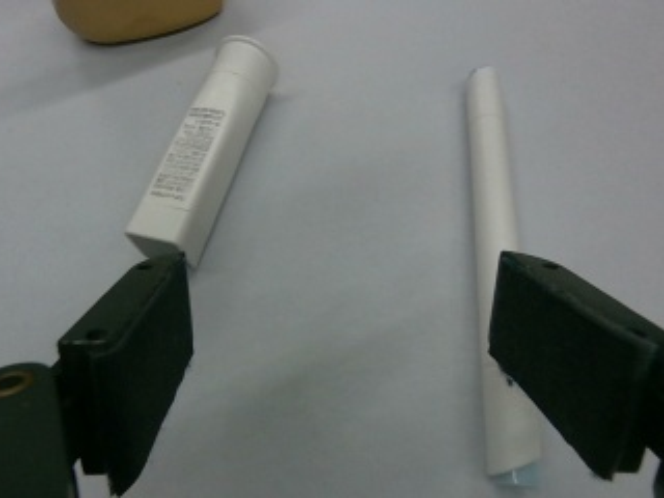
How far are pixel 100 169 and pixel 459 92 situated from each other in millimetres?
149

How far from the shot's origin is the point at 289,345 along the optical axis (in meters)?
0.136

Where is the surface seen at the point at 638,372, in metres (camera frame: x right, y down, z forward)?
(0.042, 0.017, 0.064)

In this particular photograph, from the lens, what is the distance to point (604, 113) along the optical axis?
0.592 ft

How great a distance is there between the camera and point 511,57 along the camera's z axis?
0.651 ft

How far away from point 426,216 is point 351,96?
0.066 metres

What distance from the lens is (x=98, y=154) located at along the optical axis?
0.177 m

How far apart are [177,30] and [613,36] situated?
197 millimetres

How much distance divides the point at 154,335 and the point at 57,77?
185 mm

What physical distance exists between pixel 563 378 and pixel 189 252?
0.355 feet

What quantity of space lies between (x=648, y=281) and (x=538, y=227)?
3.5 centimetres

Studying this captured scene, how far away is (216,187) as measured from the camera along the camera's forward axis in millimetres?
152

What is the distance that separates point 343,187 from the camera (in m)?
0.166

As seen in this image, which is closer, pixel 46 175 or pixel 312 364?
pixel 312 364

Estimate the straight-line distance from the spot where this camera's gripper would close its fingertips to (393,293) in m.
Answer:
0.035

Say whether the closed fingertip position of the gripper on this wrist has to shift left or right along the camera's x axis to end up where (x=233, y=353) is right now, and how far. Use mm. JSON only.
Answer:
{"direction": "left", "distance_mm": 33}

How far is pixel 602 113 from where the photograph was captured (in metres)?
0.181

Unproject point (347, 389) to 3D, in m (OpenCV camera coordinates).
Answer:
(0.004, 0.040, 0.130)

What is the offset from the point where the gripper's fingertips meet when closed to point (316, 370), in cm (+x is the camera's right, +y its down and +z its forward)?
(-0.8, 2.8, 1.9)

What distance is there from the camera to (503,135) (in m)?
0.169

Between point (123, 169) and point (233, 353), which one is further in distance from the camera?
point (123, 169)

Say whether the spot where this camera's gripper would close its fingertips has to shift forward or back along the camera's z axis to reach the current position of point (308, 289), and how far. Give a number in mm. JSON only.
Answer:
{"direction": "forward", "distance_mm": 32}

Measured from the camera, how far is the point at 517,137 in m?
0.176

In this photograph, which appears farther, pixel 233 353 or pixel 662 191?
pixel 662 191

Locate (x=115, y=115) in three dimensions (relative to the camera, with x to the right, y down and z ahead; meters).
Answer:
(-0.093, -0.057, 0.188)
